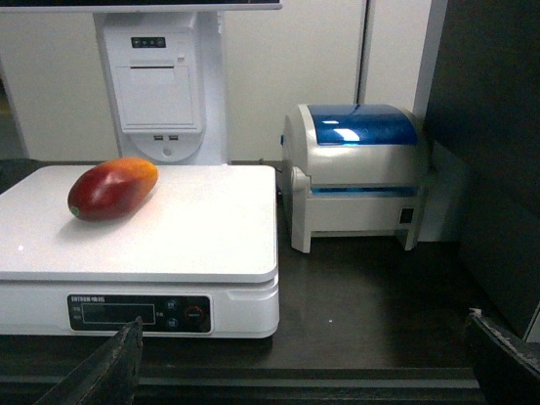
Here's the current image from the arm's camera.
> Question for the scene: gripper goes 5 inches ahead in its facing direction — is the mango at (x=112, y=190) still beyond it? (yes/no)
yes
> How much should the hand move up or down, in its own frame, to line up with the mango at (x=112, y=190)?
down by 3.3 inches
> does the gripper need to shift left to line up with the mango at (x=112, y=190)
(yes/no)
yes
